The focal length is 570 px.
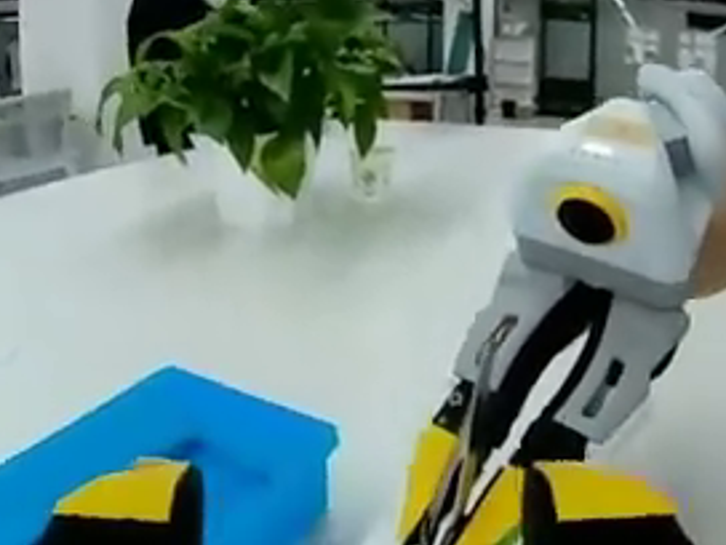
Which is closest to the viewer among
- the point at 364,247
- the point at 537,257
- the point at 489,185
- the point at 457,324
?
the point at 537,257

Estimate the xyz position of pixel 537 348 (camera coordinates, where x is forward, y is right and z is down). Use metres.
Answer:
(0.223, 0.072, 0.032)

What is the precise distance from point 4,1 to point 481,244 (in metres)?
6.250

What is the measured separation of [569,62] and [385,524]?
5.570m

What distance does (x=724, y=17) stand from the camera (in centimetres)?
432.7

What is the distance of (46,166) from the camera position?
94.68 inches

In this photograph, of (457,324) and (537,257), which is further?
(457,324)

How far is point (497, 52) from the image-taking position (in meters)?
5.288

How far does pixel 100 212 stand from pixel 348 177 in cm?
45.1

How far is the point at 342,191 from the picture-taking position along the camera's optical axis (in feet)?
3.102

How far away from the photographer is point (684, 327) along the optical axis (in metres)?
0.193

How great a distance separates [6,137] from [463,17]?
2.090 metres

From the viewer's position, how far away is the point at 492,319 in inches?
9.07

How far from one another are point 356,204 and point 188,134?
279mm

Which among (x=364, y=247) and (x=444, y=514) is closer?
(x=444, y=514)

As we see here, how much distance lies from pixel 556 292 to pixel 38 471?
0.852 feet

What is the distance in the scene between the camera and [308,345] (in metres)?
0.454

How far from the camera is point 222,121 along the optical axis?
61.2 cm

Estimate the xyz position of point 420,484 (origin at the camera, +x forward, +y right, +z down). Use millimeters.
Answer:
(200, 21, 80)

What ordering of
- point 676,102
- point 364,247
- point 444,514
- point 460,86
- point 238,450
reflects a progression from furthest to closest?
point 460,86 > point 364,247 > point 238,450 > point 444,514 > point 676,102

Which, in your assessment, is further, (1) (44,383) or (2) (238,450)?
(1) (44,383)

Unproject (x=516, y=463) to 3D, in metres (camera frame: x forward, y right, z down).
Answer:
(0.189, 0.054, 0.069)

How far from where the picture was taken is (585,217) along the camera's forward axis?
0.183 m
